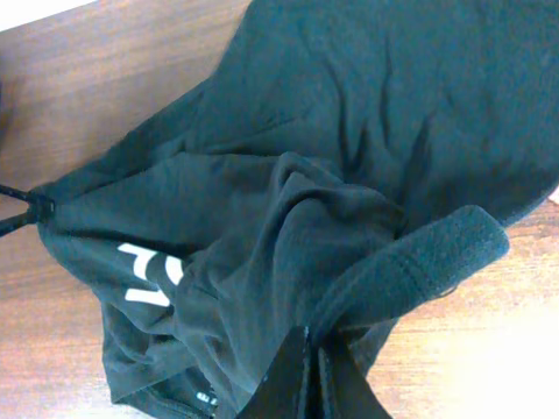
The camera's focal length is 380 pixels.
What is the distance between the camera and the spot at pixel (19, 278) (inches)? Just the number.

19.4

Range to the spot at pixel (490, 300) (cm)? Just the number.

30.5

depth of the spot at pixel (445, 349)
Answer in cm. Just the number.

30.8

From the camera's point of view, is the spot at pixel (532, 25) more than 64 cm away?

No.

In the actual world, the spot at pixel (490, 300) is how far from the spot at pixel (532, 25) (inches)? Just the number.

10.4

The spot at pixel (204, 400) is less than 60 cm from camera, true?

Yes.

